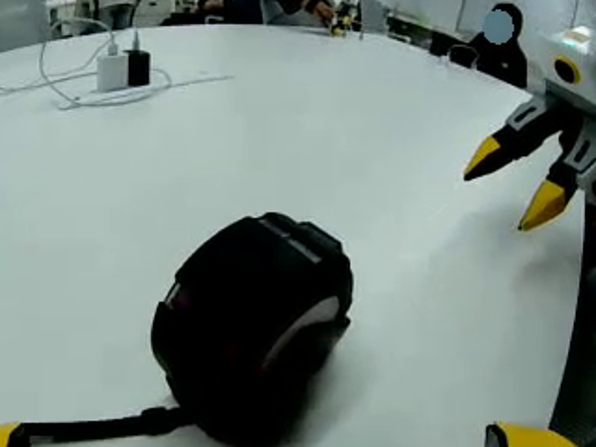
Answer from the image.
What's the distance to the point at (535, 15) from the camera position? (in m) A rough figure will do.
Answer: ~3.62 m
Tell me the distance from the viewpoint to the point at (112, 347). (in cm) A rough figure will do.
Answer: ~18 cm
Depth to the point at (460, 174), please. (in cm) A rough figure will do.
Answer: ~47 cm
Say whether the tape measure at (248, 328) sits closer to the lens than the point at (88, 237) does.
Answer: Yes
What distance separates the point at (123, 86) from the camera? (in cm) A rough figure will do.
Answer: ~51 cm
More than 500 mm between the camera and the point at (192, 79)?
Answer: Yes
